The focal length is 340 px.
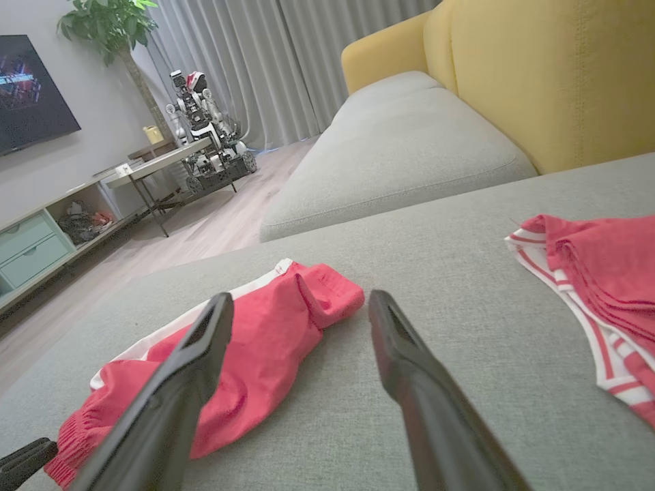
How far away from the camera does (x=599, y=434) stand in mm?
174

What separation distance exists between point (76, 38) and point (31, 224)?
6.240 ft

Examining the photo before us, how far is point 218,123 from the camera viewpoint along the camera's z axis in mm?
2548

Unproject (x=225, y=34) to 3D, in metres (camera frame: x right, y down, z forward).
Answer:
(-0.934, -1.948, 2.980)

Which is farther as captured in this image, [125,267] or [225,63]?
[225,63]

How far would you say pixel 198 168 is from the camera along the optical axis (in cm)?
257.7

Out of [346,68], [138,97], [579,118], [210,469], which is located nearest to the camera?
[210,469]

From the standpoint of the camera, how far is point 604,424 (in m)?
0.18

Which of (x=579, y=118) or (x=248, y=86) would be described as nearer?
(x=579, y=118)

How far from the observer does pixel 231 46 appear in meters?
3.03

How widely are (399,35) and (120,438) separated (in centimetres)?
261.9

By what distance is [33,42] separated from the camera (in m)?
2.23

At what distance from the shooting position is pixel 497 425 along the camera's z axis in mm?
192

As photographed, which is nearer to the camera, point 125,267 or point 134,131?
point 125,267

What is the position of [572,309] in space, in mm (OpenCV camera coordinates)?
(159, 42, 232)

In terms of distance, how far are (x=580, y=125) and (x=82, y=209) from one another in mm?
2652

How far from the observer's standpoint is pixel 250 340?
246mm

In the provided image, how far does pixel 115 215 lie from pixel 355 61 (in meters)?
2.00

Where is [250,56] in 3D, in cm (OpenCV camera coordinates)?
(-71.5, -176.8, 306.4)

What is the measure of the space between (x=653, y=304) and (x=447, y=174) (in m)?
0.47

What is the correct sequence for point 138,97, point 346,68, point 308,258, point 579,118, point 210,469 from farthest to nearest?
point 138,97 > point 346,68 > point 579,118 > point 308,258 > point 210,469

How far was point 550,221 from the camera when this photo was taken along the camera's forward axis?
250 millimetres

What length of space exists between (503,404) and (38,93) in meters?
3.14
